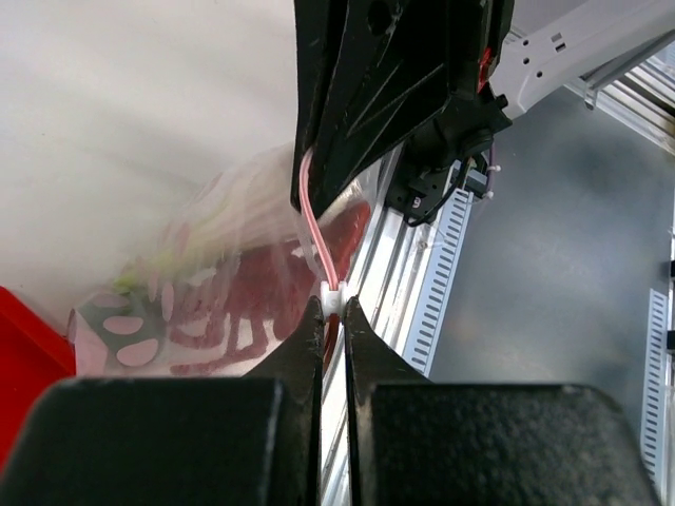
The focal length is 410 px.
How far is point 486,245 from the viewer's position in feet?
1.835

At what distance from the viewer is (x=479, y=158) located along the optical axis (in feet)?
1.928

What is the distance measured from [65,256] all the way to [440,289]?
1.354ft

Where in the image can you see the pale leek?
(216,237)

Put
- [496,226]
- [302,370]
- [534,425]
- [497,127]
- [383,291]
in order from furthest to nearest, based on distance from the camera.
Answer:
1. [496,226]
2. [383,291]
3. [497,127]
4. [302,370]
5. [534,425]

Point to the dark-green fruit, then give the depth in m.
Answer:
(119, 322), 0.361 m

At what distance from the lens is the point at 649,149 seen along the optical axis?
28.68 inches

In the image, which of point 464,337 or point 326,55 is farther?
point 464,337

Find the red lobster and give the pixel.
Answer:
(237,306)

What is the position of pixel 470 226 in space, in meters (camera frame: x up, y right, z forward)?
(0.041, 0.176, 0.558)

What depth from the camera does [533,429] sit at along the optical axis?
0.104 feet

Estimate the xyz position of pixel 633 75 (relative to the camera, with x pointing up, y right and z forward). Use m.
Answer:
(0.339, 0.547, 0.764)

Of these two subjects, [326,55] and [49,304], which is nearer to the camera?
[326,55]

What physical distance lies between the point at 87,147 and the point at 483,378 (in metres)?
0.522

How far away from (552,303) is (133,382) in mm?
624

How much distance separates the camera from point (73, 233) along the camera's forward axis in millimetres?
402

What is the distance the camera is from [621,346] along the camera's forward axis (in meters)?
0.595

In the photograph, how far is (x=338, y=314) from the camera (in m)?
0.125

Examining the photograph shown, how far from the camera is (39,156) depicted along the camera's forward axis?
408 millimetres

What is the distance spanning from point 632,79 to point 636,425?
611mm

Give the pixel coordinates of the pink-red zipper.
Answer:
(313, 226)
